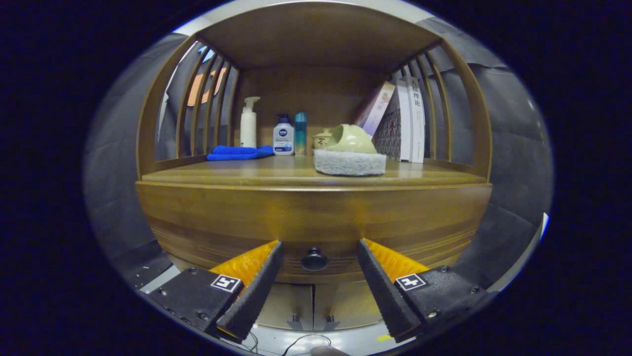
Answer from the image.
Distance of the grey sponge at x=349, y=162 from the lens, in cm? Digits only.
14.4
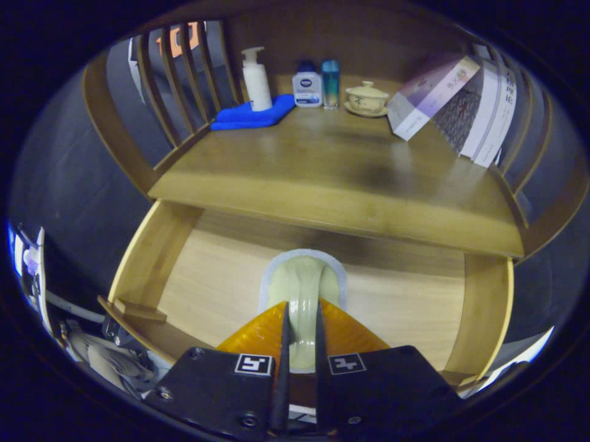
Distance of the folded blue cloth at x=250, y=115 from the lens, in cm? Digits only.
31.4
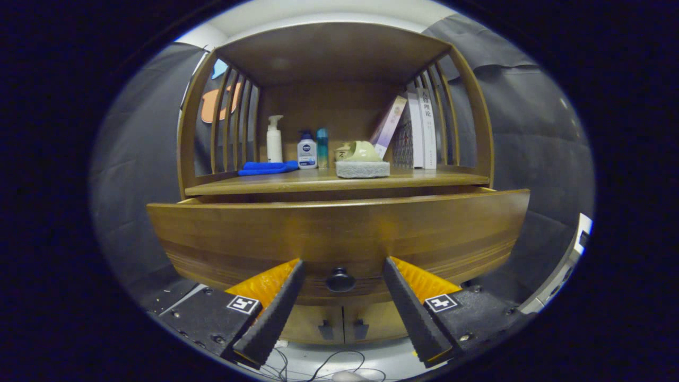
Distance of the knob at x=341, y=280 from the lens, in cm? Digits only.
13.1
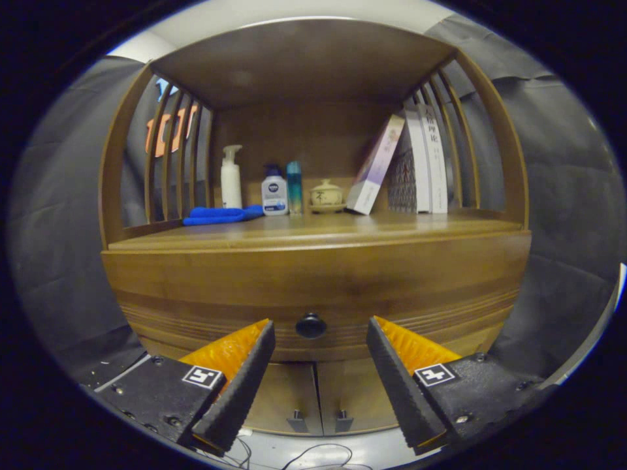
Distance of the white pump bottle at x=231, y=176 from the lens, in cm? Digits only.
43.5
